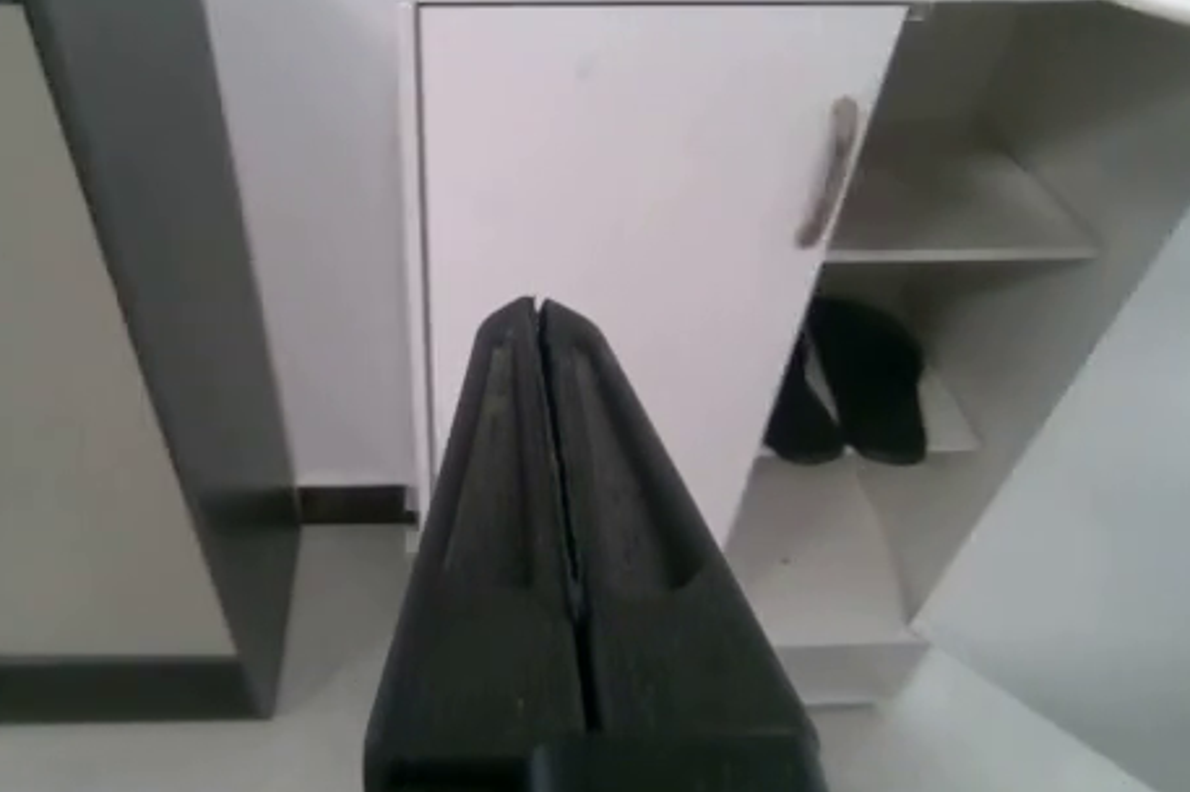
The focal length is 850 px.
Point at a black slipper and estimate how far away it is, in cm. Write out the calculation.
Pixel: (868, 350)
Opposite edges: (830, 392), (922, 362)
Size in pixels = √((922 - 830)² + (392 - 362)²) = 97 px
True size ≈ 9.1 cm
Distance from the camera = focal length × true size / size in pixels = 850 × 9.1 / 97 = 79.7 cm
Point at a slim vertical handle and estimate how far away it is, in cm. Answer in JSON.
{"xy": [844, 110], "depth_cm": 46.1}
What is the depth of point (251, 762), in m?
0.901
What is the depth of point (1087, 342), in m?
0.622
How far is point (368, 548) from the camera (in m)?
1.095
